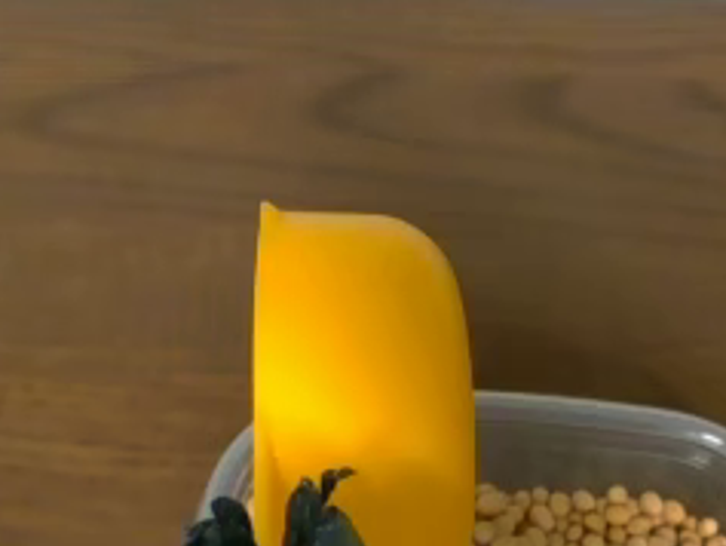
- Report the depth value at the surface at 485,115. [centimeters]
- It's about 46.0 centimeters away.
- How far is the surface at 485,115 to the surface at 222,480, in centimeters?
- Somewhere around 25.3 centimeters.
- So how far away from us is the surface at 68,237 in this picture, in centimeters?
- Looks like 39.1 centimeters.
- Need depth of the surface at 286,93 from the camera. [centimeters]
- It's 45.5 centimeters away.
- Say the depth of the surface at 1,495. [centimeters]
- Depth: 32.3 centimeters.
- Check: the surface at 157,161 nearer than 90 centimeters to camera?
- yes
